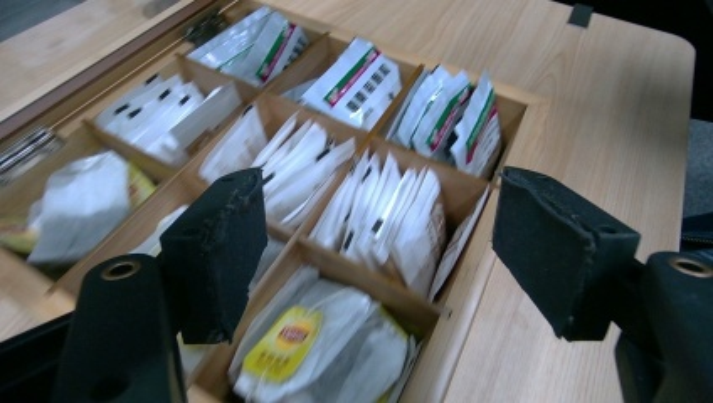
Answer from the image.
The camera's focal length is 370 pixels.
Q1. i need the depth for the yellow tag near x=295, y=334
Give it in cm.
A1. Depth: 14.4 cm.

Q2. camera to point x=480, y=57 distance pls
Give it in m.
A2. I'd estimate 0.358 m.

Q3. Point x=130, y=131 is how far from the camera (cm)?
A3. 20.7 cm or so.

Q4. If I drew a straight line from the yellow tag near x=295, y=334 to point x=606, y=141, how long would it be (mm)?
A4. That's roughly 295 mm.

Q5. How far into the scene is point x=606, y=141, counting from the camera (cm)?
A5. Maybe 29.9 cm.

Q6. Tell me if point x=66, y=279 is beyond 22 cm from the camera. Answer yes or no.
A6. no

